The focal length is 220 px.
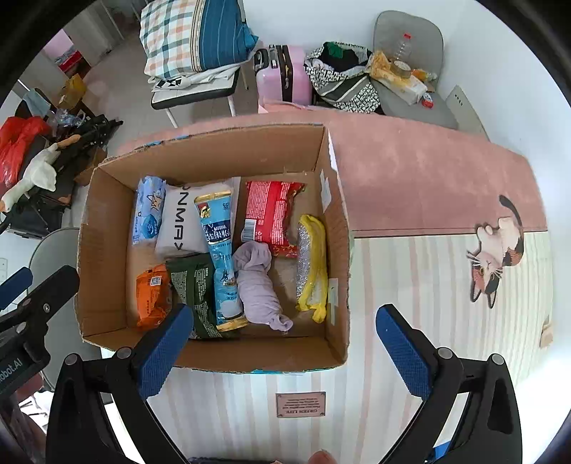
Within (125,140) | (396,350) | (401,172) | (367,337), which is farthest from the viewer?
(125,140)

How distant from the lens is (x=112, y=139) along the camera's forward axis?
1246 mm

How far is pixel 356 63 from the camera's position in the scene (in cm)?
74.0

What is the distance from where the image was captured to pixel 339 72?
0.732 meters

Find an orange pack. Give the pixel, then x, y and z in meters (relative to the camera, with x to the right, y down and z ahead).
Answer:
[153,293], at (-0.175, 0.069, 0.253)

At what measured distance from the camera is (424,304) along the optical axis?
286 millimetres

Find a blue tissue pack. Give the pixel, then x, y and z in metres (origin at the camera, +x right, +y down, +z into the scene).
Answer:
(148,214), at (-0.183, -0.037, 0.256)

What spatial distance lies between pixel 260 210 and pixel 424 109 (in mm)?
955

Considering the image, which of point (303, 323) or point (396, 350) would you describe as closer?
point (396, 350)

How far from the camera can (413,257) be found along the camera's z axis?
30.0 centimetres

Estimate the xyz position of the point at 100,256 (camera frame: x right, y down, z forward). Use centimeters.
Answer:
(-27.9, 2.2, 24.8)

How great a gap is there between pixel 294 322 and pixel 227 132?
0.837 feet

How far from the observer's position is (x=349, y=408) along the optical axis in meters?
0.259

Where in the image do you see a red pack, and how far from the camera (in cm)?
[269,214], 27.3 cm

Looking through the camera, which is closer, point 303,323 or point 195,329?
point 195,329

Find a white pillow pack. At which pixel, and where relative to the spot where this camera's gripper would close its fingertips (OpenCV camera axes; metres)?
(186, 221), offset (-0.124, -0.062, 0.127)

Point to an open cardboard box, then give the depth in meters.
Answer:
(335, 221), 0.226 meters

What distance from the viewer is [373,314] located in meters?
0.287

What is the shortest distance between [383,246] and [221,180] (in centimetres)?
26.9

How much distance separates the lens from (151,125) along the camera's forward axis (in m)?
1.238

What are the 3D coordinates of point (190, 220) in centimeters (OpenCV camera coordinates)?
(-11.7, -2.8, 25.7)

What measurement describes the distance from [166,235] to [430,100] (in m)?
1.125

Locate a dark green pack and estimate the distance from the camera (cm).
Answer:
[195, 286], 25.1 cm
